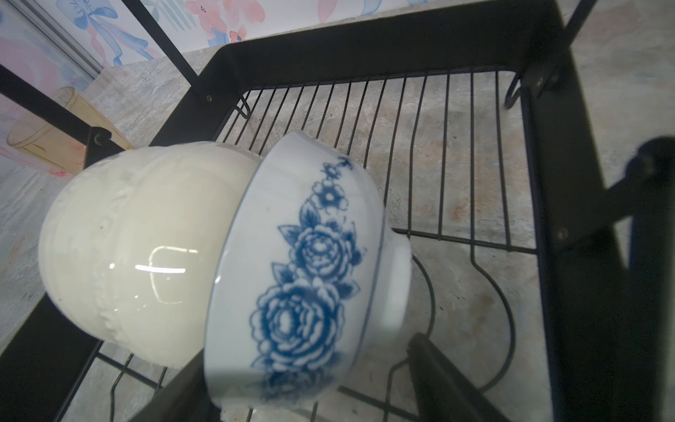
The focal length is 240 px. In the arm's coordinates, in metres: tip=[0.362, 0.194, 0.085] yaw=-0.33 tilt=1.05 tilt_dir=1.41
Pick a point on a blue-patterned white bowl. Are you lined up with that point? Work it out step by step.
Blue-patterned white bowl: at (313, 282)
Where the gripper would land if lowered straight down: (316, 346)
Gap right in the picture ≈ 0.011 m
Gap up in the picture ≈ 0.012 m
Picture right, in the arm's axes = (cos(yaw), sin(yaw)) = (cos(-0.33), sin(-0.33)) = (0.946, -0.324)
Picture up, in the arm's axes = (-sin(yaw), cos(yaw)) = (0.324, 0.946)
Move = gap right × picture right + gap up × picture up = 0.011 × (0.946, -0.324) + 0.012 × (0.324, 0.946) = (0.014, 0.008) m
New position = tip + move = (0.362, 0.194) + (0.014, 0.008) = (0.376, 0.202) m
Distance to move = √(0.014² + 0.008²) = 0.016 m
Lined up (within 0.02 m)? 0.016 < 0.02, so yes
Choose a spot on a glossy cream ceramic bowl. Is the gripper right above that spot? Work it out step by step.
Glossy cream ceramic bowl: at (137, 224)
Where the gripper would land if lowered straight down: (316, 346)
Gap right in the picture ≈ -0.053 m
Gap up in the picture ≈ 0.036 m
Picture right, in the arm's axes = (cos(yaw), sin(yaw)) = (cos(-0.33), sin(-0.33)) = (0.946, -0.324)
Picture up, in the arm's axes = (-sin(yaw), cos(yaw)) = (0.324, 0.946)
Move = gap right × picture right + gap up × picture up = -0.053 × (0.946, -0.324) + 0.036 × (0.324, 0.946) = (-0.038, 0.051) m
New position = tip + move = (0.362, 0.194) + (-0.038, 0.051) = (0.324, 0.245) m
Distance to move = √((-0.038)² + 0.051²) = 0.064 m
Lined up (within 0.02 m)? 0.064 ≥ 0.02, so no
